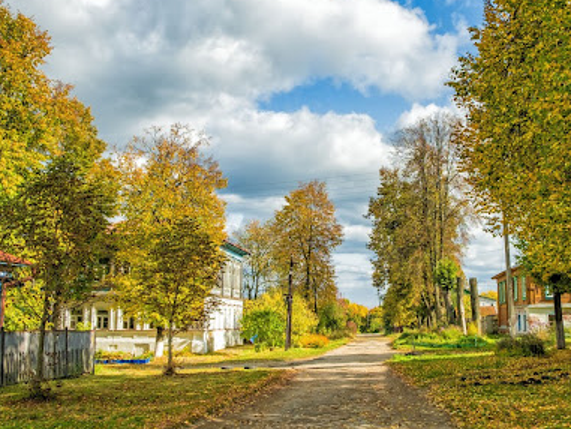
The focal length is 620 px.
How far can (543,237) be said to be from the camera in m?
17.4

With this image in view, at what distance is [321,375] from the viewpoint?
918 inches

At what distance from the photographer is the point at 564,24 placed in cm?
1237

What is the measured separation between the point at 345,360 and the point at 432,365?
300 inches

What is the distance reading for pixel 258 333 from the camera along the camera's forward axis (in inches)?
1682

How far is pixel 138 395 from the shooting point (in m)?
17.1

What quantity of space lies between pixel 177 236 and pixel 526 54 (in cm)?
1361

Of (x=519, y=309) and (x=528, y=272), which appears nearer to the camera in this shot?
(x=528, y=272)

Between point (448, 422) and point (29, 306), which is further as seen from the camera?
point (29, 306)

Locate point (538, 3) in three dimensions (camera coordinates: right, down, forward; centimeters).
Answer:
(552, -459, 1309)

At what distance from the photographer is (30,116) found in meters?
29.9

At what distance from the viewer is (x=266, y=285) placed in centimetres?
7427

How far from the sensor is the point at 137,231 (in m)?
32.6

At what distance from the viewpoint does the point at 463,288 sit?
46745 millimetres

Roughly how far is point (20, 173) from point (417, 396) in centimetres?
2146

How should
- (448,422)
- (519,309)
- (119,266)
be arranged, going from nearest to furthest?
(448,422) < (119,266) < (519,309)

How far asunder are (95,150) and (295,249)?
85.1ft

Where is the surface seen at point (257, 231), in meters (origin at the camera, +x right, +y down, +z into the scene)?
(-3.29, 2.08, 75.05)

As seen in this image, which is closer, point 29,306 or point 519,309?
point 29,306

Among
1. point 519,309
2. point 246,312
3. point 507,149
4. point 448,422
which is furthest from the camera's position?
point 519,309

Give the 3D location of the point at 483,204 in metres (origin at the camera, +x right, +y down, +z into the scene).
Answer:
(6.90, -0.34, 21.13)

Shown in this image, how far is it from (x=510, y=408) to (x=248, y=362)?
20.5 metres

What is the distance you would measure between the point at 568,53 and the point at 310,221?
4587cm
